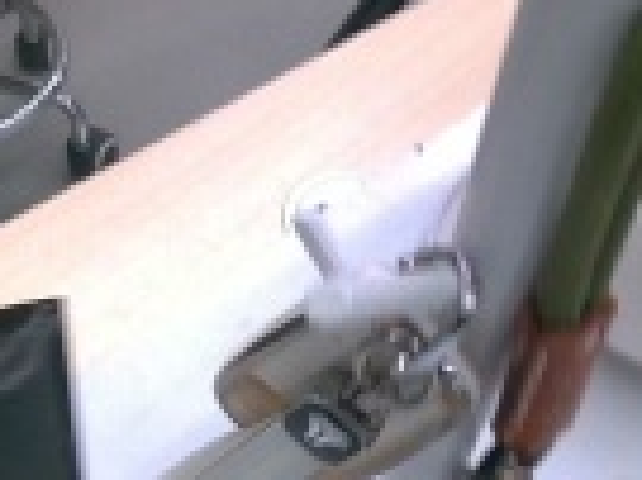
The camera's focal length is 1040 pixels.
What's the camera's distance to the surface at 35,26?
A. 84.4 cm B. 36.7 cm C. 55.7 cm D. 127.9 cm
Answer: D. 127.9 cm
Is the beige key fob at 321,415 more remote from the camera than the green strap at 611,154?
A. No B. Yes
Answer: B. Yes
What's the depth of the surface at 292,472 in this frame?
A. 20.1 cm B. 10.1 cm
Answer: A. 20.1 cm
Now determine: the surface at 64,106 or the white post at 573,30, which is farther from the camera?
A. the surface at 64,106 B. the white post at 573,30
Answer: A. the surface at 64,106
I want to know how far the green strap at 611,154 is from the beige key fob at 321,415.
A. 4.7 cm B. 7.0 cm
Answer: B. 7.0 cm
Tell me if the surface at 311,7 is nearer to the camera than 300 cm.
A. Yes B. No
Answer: A. Yes
